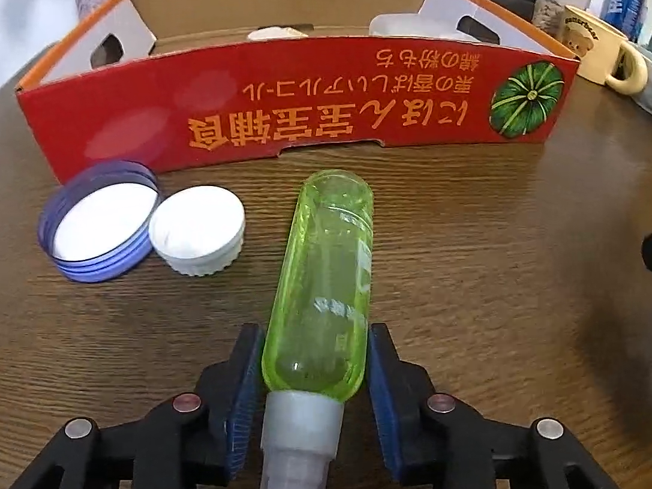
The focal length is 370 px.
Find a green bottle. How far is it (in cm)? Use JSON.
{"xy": [314, 356], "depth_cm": 9.8}
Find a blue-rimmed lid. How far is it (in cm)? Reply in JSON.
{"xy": [93, 226], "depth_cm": 16.0}
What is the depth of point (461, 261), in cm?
15.5
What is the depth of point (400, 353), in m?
0.13
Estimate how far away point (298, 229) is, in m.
0.13
